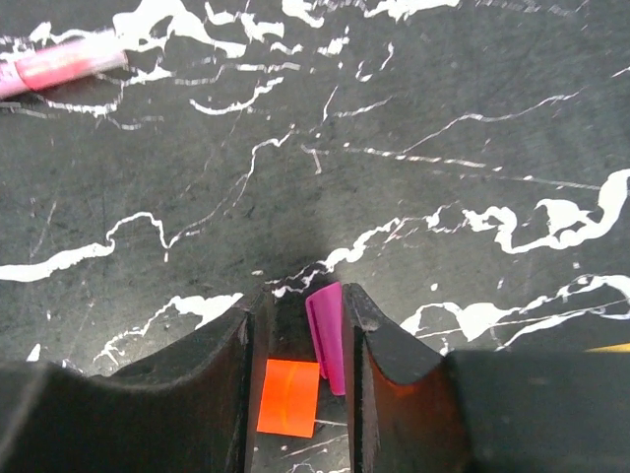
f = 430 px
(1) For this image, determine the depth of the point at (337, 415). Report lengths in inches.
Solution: 6.6 in
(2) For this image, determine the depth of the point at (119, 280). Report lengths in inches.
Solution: 6.7 in
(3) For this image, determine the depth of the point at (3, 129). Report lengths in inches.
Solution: 6.9 in
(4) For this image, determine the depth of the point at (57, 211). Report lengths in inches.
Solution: 6.8 in
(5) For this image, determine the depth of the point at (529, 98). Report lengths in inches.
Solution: 7.6 in
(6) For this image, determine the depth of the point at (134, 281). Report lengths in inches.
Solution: 6.7 in
